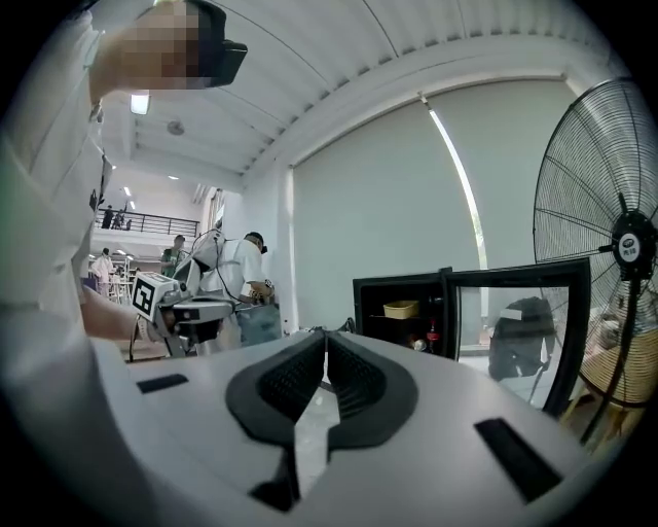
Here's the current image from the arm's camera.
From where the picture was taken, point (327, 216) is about 152 centimetres away.
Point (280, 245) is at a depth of 170 centimetres.
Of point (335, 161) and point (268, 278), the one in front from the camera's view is point (335, 161).
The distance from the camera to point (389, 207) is 115 centimetres.
